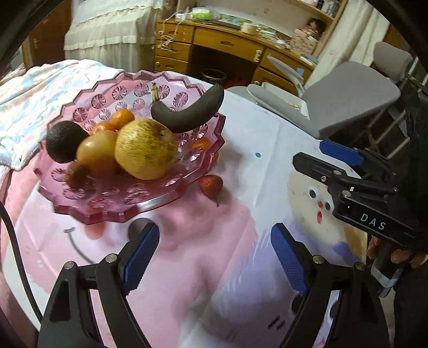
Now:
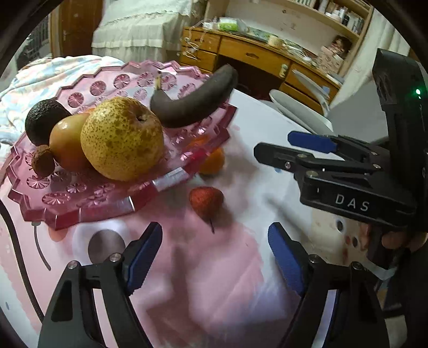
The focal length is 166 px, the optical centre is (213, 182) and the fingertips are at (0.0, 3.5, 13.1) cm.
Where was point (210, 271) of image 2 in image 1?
[220, 232]
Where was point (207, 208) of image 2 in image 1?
[213, 189]
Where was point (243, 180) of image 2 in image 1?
[232, 166]
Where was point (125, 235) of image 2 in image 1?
[157, 219]
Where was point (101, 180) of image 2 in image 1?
[129, 182]
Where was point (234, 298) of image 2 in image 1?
[236, 255]
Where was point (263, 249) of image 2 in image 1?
[254, 213]
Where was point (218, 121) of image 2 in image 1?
[213, 128]
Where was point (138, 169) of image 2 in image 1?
[165, 170]
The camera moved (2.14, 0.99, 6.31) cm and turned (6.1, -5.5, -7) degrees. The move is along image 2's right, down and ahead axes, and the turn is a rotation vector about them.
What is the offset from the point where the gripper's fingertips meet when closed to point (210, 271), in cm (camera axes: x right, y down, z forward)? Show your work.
In image 1: (220, 232)
Lens distortion: large, but it has little effect on this depth
Corrected for the turn = (220, 232) rotated by (-6.1, 5.5, 7) degrees = (229, 254)
Parallax in x = 229 - 210 = 19 px
Pixels from centre = 229 - 213 = 16 px
Depth = (focal length · move right - pixels from centre · move ahead) / parallax = (166 · 2.14 - 16 · 6.31) / 19 = (355.24 - 100.96) / 19 = 254.28 / 19 = 13.4 cm
Right of the camera ≈ -0.3 cm
Down from the camera ≈ 8.0 cm
Offset = (right, down, depth) - fingertips = (-0.3, 8.0, 13.4) - (0.0, 3.5, 13.1) = (-0.3, 4.5, 0.3) cm
Would the fingertips close on that exact spot? no
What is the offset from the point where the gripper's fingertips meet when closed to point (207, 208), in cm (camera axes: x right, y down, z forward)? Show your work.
In image 1: (213, 189)
Lens distortion: small
Corrected for the turn = (213, 189) rotated by (-6.1, 5.5, 7) degrees = (227, 208)
Parallax in x = 227 - 207 = 20 px
Pixels from centre = 227 - 213 = 14 px
Depth = (focal length · move right - pixels from centre · move ahead) / parallax = (166 · 2.14 - 14 · 6.31) / 20 = (355.24 - 88.34) / 20 = 266.9 / 20 = 13.3 cm
Right of the camera = (x - centre x) · depth / focal length = (207 - 213) · 13.3 / 166 = -0.5 cm
Down from the camera = (y - centre y) · depth / focal length = (208 - 182) · 13.3 / 166 = 2.1 cm
Offset = (right, down, depth) - fingertips = (-0.5, 2.1, 13.3) - (0.0, 3.5, 13.1) = (-0.5, -1.4, 0.2) cm
Would the fingertips close on that exact spot? maybe
